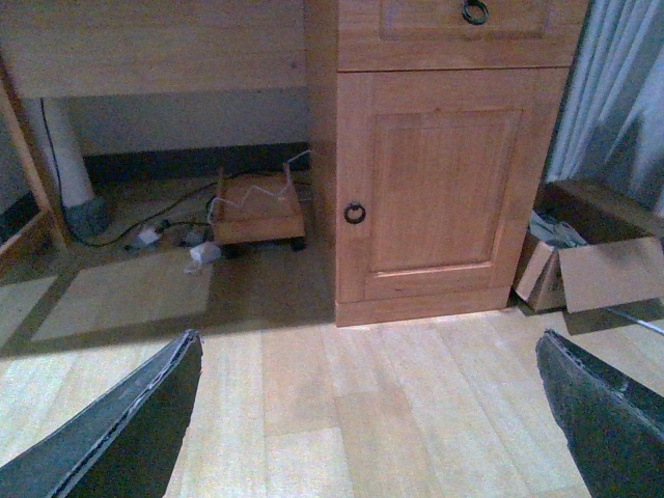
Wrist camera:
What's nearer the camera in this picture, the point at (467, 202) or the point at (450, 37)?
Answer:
The point at (450, 37).
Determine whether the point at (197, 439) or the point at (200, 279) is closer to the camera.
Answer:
The point at (197, 439).
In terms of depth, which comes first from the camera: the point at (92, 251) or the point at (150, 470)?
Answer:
The point at (150, 470).
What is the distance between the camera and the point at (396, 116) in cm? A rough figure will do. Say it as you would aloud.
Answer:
Seventy-two centimetres.
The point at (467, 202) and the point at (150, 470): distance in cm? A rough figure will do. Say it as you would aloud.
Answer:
Eighty-two centimetres.
